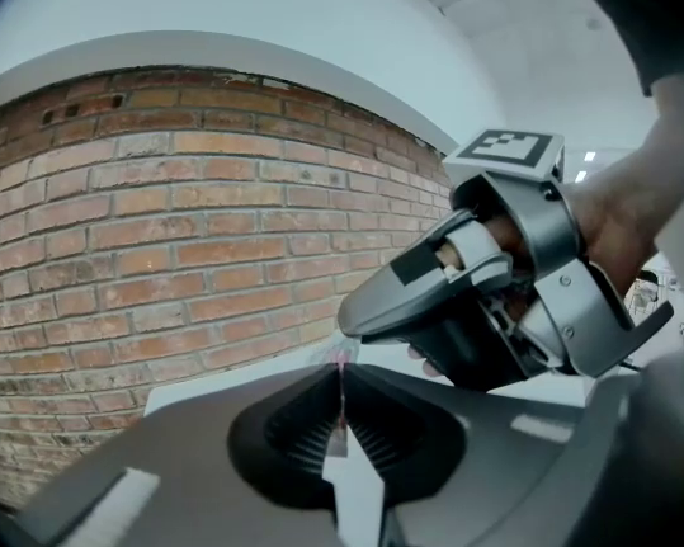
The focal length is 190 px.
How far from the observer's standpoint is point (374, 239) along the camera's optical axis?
0.592 meters

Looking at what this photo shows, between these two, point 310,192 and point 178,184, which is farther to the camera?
point 310,192

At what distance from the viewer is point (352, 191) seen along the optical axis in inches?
20.44

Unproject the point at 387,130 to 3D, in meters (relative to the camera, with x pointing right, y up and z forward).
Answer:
(0.160, 0.502, 0.566)

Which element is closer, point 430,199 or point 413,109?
point 413,109

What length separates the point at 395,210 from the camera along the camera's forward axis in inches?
24.92

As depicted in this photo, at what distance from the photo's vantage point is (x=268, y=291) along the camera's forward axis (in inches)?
16.51

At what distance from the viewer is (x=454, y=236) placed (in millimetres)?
107

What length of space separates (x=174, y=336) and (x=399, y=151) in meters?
0.854

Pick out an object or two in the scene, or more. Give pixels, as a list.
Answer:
- thin packet (340, 442)

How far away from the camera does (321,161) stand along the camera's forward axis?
1.481 ft

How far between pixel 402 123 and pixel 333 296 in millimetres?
604

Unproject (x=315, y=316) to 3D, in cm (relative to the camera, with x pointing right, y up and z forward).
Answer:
(-7.1, -11.6, 50.1)

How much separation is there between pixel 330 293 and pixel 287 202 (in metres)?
0.262

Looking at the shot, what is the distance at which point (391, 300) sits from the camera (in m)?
0.115

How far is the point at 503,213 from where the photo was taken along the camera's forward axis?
0.101 m

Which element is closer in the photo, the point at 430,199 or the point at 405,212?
the point at 405,212

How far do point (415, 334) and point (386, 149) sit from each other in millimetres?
656
